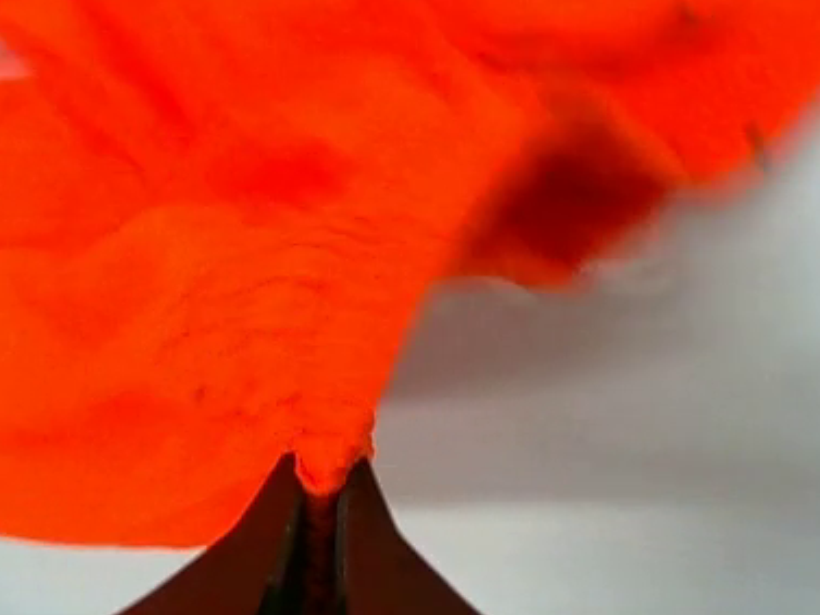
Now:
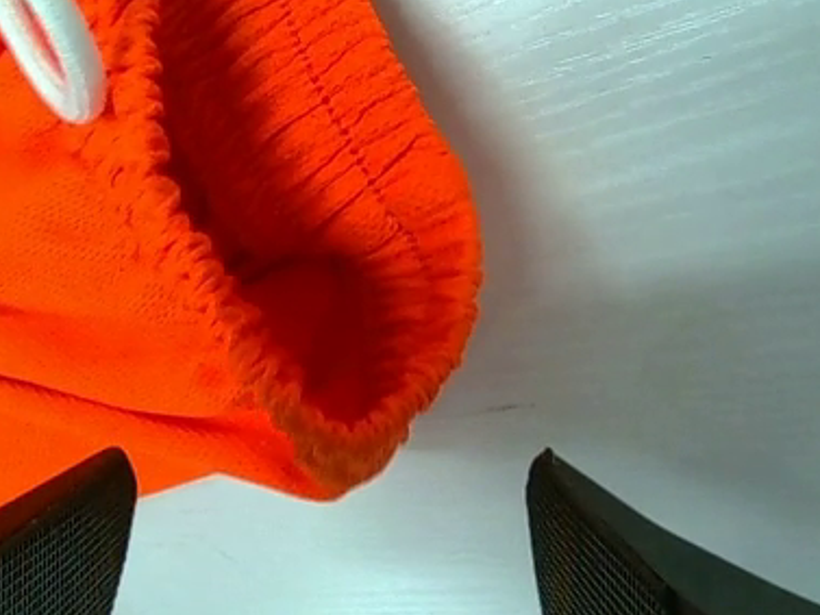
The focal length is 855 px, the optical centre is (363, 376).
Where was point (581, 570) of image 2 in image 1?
on the gripper
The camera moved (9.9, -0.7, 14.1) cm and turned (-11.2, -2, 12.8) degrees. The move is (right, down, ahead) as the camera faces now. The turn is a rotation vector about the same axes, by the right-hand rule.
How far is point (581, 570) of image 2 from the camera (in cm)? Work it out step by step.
In image 1: it moves with the camera, so can't triangulate
Estimated depth ≈ 11.3 cm
